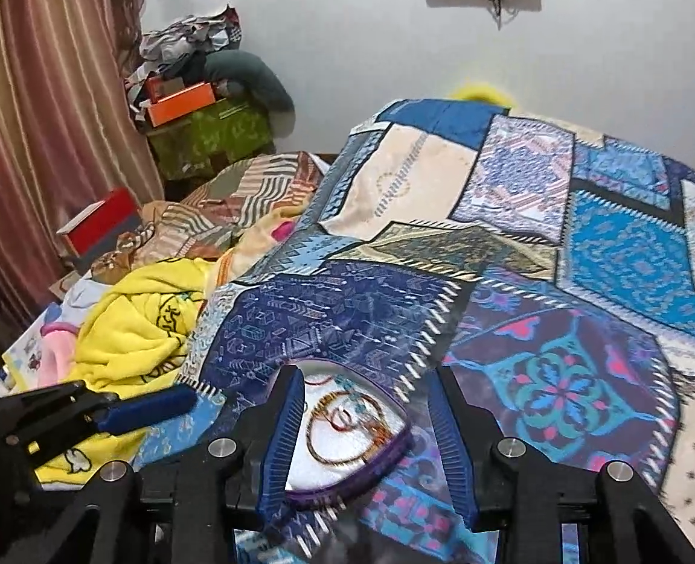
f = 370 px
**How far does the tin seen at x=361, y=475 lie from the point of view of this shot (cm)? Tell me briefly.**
Maybe 20.1 cm.

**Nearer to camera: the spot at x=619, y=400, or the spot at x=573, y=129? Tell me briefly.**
Closer: the spot at x=619, y=400

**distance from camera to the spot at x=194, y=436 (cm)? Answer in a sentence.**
I'd say 26.1 cm.

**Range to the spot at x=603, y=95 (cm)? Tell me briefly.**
Depth: 96.2 cm.

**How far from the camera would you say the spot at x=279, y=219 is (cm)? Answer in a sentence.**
Its depth is about 66.3 cm.

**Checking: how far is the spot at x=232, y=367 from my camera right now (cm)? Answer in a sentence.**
I'd say 30.8 cm.

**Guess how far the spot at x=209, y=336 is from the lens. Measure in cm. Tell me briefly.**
Roughly 36.5 cm from the viewpoint.

